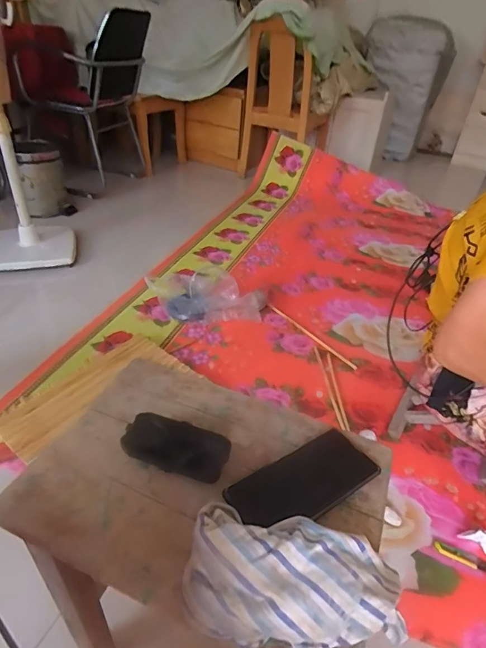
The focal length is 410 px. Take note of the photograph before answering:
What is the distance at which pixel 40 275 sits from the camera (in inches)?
61.38

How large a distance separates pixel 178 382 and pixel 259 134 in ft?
7.79

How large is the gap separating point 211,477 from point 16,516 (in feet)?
0.61

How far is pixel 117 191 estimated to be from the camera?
2.23 metres

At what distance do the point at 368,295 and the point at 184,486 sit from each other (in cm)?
137.1

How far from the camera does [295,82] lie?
227.7cm

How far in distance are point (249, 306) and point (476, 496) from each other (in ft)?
2.70

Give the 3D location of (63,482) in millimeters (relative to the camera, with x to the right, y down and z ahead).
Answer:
(-182, 160, 420)

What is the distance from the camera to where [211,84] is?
2.31 meters

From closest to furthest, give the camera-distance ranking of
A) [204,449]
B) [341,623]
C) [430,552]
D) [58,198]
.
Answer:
[341,623], [204,449], [430,552], [58,198]

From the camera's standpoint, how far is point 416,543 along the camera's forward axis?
80.8cm

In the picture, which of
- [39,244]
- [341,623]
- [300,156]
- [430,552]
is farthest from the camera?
[300,156]

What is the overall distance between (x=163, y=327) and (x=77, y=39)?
179.6cm

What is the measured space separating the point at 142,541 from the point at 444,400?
0.68 metres

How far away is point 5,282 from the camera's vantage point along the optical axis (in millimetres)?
1520

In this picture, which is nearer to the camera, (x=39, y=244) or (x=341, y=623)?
(x=341, y=623)

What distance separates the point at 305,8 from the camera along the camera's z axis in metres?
2.06

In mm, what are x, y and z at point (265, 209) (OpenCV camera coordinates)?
(122, -633, 2287)

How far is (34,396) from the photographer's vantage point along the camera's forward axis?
1060 millimetres

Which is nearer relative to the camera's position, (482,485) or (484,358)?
(484,358)

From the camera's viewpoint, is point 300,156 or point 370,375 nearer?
point 370,375

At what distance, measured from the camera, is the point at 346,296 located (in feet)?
5.30

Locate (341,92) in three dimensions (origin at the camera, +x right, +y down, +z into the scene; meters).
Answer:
(0.588, -1.380, 2.473)
